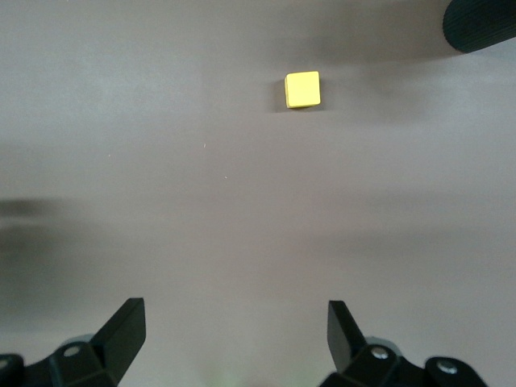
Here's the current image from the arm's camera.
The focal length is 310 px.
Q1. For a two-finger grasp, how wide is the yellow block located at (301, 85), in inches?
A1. 2.1 in

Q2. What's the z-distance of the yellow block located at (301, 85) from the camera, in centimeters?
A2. 48.0 cm

